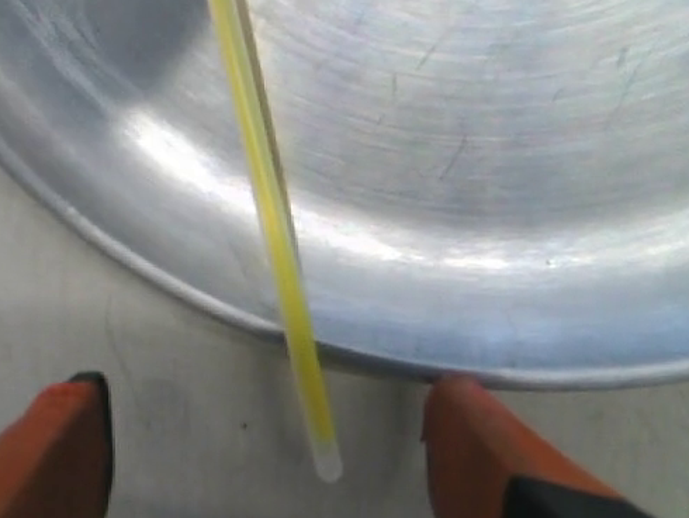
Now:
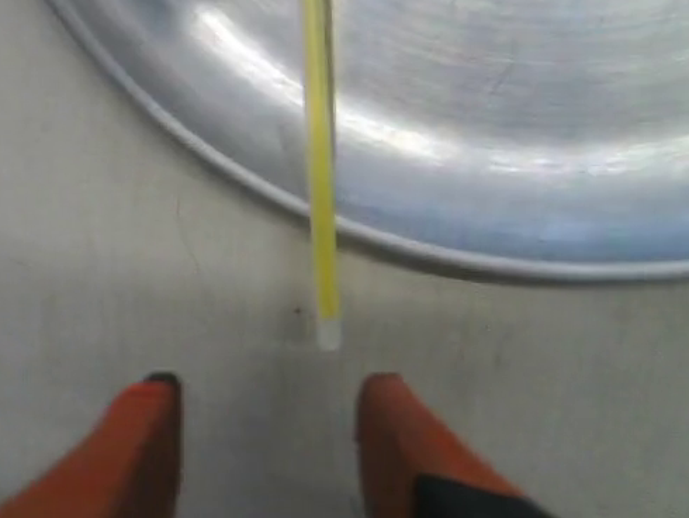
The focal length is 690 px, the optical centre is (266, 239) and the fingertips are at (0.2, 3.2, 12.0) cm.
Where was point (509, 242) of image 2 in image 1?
[468, 347]
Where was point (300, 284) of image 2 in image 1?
[246, 397]
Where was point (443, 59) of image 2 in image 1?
[387, 143]
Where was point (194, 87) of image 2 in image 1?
[126, 195]
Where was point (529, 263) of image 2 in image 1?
[491, 370]
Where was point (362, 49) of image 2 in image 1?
[298, 136]
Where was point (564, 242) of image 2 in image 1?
[527, 346]
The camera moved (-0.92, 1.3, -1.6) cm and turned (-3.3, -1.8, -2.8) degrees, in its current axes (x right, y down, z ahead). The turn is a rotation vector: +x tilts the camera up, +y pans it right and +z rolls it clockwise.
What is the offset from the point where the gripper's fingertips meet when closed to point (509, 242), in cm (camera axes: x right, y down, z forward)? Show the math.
Match in image 1: (468, 347)
Lens distortion: small
With the camera's turn undone = (468, 347) rotated by (3.3, 1.8, 2.8) degrees = (486, 318)
Disparity in y = 318 - 242 = 76 px
Pixels from centre = 318 - 239 = 79 px
Depth = (focal length · move down - pixels from centre · move ahead) / disparity = (690 · 1.3 - 79 · (-1.6)) / 76 = (897 - (-126.4)) / 76 = 1023.4 / 76 = 13.5 cm
Right of the camera = (x - centre x) · depth / focal length = (509 - 266) · 13.5 / 690 = 4.8 cm
Down from the camera = (y - centre y) · depth / focal length = (242 - 239) · 13.5 / 690 = 0.1 cm
From the fingertips = (right, down, depth) - fingertips = (4.8, 0.1, 13.5) - (0.2, 3.2, 12.0) = (4.6, -3.1, 1.5) cm
If I closed now, would that point be between the fingertips? no
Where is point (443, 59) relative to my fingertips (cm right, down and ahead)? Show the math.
Match in image 1: (387, 143)
Lens distortion: small
With the camera's turn undone = (387, 143) rotated by (3.3, 1.8, 2.8) degrees = (416, 108)
Disparity in y = 108 - 59 = 49 px
Pixels from centre = 108 - 239 = -131 px
Depth = (focal length · move down - pixels from centre · move ahead) / disparity = (690 · 1.3 - (-131) · (-1.6)) / 49 = (897 - 209.6) / 49 = 687.4 / 49 = 14.0 cm
Right of the camera = (x - centre x) · depth / focal length = (443 - 266) · 14.0 / 690 = 3.6 cm
Down from the camera = (y - centre y) · depth / focal length = (59 - 239) · 14.0 / 690 = -3.7 cm
From the fingertips = (right, down, depth) - fingertips = (3.6, -3.7, 14.0) - (0.2, 3.2, 12.0) = (3.4, -6.9, 2.0) cm
If I closed now, would that point be between the fingertips? no
